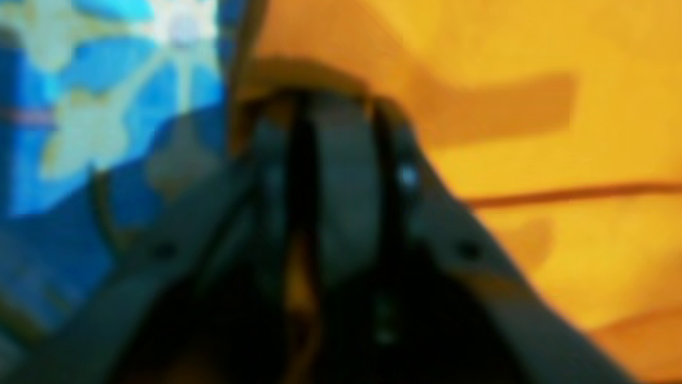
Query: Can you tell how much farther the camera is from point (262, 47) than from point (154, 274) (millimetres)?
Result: Roughly 28 millimetres.
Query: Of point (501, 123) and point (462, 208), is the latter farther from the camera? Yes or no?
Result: No.
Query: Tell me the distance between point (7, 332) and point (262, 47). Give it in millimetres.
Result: Roughly 62 millimetres.
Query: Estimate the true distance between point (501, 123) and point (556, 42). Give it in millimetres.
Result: Roughly 17 millimetres.
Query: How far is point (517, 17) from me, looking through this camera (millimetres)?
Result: Roughly 122 millimetres.
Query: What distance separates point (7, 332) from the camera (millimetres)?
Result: Roughly 112 millimetres.
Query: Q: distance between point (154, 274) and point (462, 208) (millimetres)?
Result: Roughly 42 millimetres.
